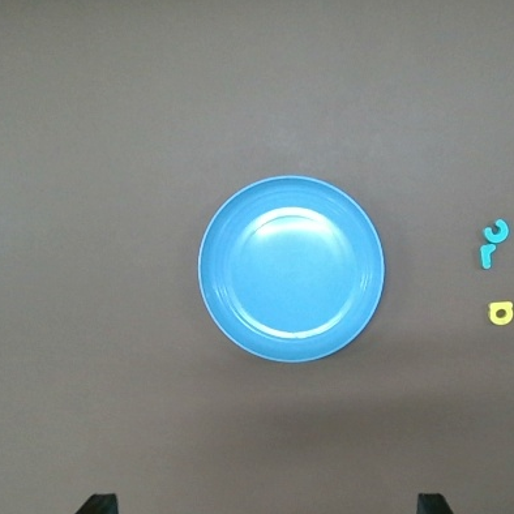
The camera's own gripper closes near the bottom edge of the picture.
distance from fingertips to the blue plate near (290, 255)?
40.7cm away.

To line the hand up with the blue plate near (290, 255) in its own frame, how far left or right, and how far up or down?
It's 0.3cm left and 9.2cm up in the gripper's frame.

